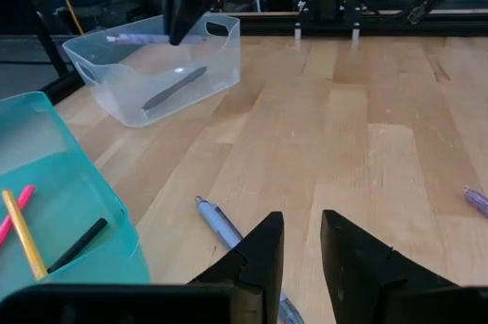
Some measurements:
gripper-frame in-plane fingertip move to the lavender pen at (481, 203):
6.0in to the right and 1.9in down
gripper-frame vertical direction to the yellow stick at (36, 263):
down
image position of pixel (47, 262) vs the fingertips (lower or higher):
lower
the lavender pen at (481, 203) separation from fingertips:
7.9in
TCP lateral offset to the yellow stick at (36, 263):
7.0in to the left
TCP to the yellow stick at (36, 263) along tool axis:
3.2in
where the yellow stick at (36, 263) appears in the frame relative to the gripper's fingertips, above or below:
below
